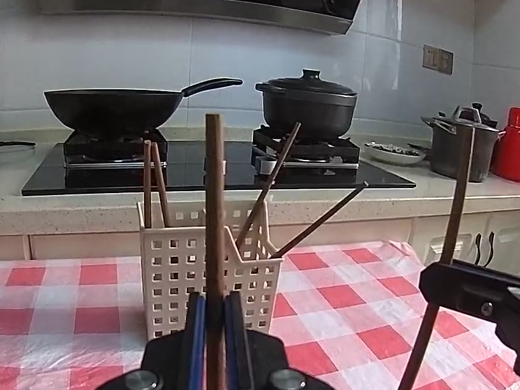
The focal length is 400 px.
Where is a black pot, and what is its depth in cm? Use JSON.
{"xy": [310, 101], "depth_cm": 83.1}
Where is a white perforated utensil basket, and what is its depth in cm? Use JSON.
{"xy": [172, 253], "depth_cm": 37.9}
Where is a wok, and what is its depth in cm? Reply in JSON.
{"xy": [97, 112], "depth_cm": 72.4}
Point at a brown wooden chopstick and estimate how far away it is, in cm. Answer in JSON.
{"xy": [281, 155], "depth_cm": 45.0}
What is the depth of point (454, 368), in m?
0.378
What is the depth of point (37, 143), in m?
1.028
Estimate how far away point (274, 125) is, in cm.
91.0
